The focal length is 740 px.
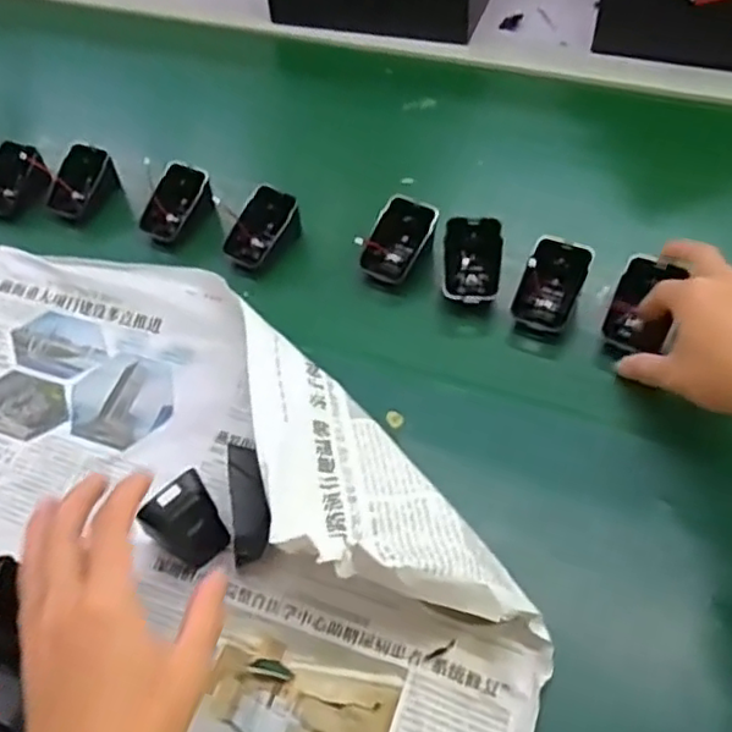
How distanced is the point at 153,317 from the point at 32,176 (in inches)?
8.82

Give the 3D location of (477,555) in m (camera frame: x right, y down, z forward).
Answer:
(0.062, 0.105, 0.409)

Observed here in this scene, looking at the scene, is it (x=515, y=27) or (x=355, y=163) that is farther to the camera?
(x=355, y=163)

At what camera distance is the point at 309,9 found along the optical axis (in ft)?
2.608

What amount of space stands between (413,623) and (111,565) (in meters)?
0.180

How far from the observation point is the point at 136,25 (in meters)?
1.001

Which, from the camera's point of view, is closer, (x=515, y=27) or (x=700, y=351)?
(x=700, y=351)

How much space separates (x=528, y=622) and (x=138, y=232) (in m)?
0.456

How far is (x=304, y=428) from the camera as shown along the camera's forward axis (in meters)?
0.442

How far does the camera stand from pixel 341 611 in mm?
439

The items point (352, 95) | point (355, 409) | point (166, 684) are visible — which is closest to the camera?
point (166, 684)

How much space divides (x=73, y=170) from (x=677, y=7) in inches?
22.86

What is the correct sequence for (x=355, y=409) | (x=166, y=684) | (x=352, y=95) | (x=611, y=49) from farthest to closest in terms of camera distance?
(x=352, y=95) → (x=611, y=49) → (x=355, y=409) → (x=166, y=684)

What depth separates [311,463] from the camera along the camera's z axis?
0.428 m

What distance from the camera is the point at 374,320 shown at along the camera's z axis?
22.90 inches

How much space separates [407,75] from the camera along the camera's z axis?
0.852 m

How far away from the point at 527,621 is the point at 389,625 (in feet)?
0.262

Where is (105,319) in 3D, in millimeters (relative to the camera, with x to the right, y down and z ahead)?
(-200, -36, 566)

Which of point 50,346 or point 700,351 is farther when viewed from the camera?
point 50,346

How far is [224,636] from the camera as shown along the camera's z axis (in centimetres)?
43.1

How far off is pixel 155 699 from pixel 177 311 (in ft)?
0.998

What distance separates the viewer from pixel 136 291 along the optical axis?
0.563 metres

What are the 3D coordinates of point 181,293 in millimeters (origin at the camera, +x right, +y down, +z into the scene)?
(-140, -55, 557)
